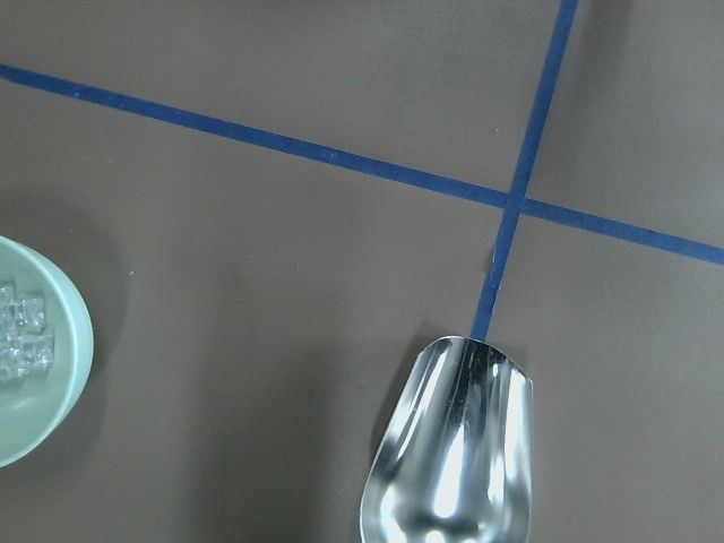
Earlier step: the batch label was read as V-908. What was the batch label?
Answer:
V-908
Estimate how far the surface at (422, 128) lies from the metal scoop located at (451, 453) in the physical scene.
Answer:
20.0 cm
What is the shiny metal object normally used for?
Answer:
It is used for scooping up loose items such as ice or dry food.
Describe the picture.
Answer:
A shiny metal scoop and a pale green bowl holding clear cubes are on a grey surface with crossing blue lines.
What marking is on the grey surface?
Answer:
Crossing blue lines
